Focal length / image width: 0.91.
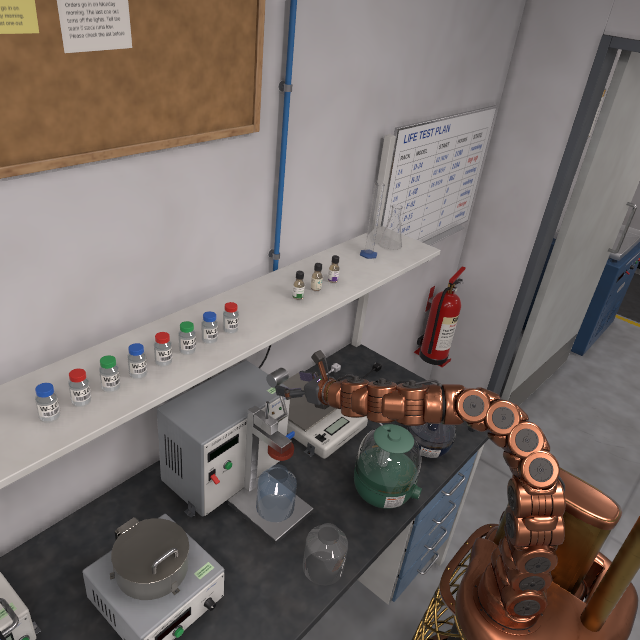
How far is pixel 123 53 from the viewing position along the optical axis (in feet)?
3.91

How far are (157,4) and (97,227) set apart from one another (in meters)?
0.49

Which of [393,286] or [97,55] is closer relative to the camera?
[97,55]

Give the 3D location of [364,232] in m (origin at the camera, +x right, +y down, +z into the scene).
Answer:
(0.171, -0.335, 2.237)

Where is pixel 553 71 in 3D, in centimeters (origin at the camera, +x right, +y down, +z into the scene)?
(98.9, -105.2, 247.0)

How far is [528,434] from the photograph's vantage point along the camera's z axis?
1290 mm

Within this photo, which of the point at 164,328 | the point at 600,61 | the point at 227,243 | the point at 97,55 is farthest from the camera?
the point at 600,61

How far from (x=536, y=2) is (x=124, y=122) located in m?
1.97

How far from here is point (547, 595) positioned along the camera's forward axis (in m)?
1.53

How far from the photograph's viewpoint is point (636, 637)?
2.42 metres

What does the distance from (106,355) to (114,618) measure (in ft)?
1.97

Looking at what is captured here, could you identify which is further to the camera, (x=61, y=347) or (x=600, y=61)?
(x=600, y=61)

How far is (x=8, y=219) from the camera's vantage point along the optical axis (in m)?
1.17

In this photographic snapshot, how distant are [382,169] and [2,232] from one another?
130.3cm

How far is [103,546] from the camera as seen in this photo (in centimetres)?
156.8

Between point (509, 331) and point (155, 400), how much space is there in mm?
2222

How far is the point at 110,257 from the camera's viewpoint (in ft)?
4.58

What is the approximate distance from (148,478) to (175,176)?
3.010 ft

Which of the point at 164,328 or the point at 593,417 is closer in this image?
the point at 164,328

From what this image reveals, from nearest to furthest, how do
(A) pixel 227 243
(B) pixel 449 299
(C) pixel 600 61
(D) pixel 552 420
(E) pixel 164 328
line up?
(E) pixel 164 328, (A) pixel 227 243, (C) pixel 600 61, (B) pixel 449 299, (D) pixel 552 420

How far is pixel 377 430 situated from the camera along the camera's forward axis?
1728mm

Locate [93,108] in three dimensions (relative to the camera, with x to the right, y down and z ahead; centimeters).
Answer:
(-46.3, -43.2, 119.3)

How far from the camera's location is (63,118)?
1.15 meters
